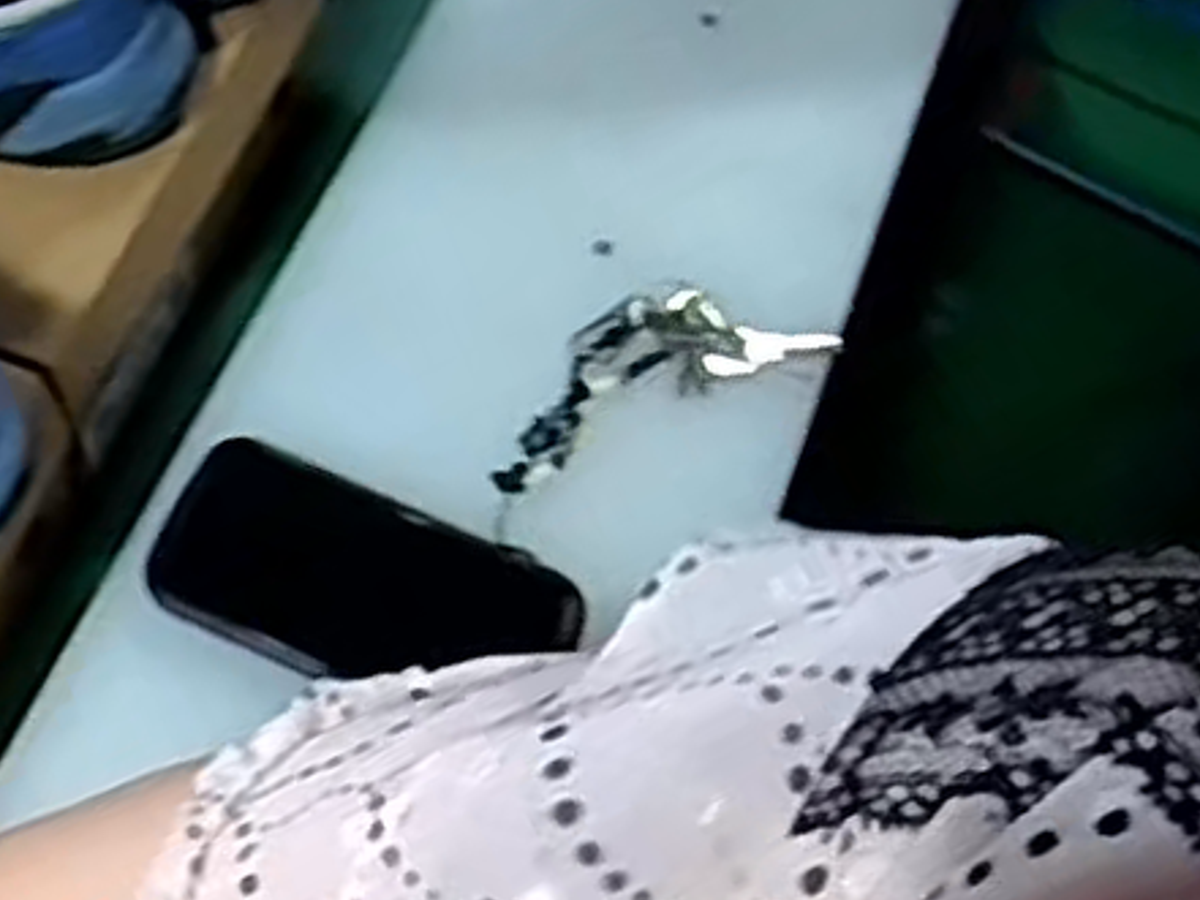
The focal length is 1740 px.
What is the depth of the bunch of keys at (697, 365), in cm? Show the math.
Edge pixels: (494, 488), (838, 334)
Physical size ≈ 16.6 cm
Size in the image = √((838 − 494)² + (488 − 334)²) = 377 px
Depth = focal length × physical size / size in the image = 1740 × 16.6 / 377 = 76.6 cm
